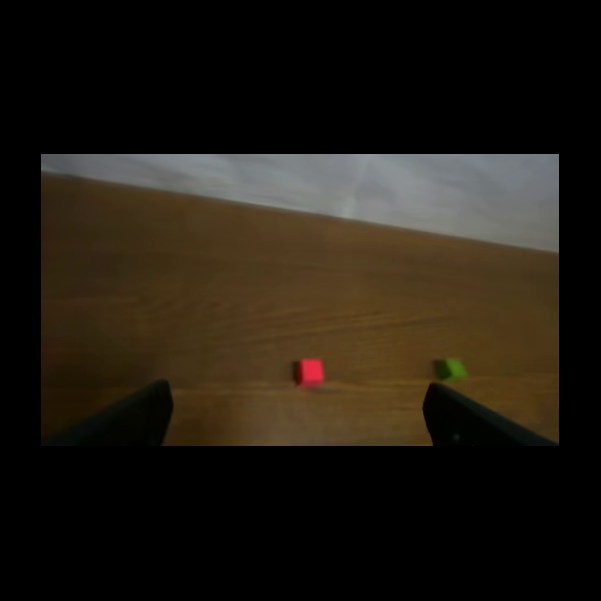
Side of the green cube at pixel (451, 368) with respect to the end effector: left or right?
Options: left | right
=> right
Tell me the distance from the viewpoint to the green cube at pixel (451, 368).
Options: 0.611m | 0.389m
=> 0.389m
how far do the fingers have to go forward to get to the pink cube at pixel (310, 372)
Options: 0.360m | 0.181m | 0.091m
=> 0.181m
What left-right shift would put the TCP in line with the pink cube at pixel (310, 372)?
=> 0.009m to the right
